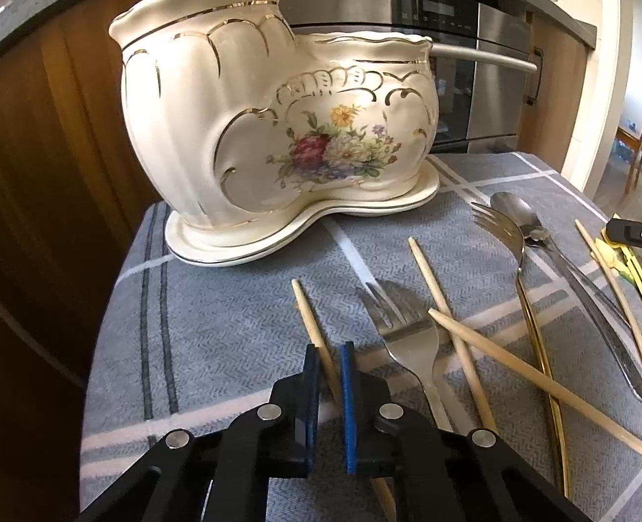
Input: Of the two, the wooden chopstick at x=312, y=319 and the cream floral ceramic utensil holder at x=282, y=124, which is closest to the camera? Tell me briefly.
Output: The cream floral ceramic utensil holder is closer to the camera.
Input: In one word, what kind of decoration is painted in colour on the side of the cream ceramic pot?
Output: Flowers
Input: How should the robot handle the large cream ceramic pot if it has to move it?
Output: It should grip it gently and keep it steady, because ceramic can chip or break if it is knocked or dropped.
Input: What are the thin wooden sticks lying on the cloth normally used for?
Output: They are normally used in pairs to pick up and eat food.
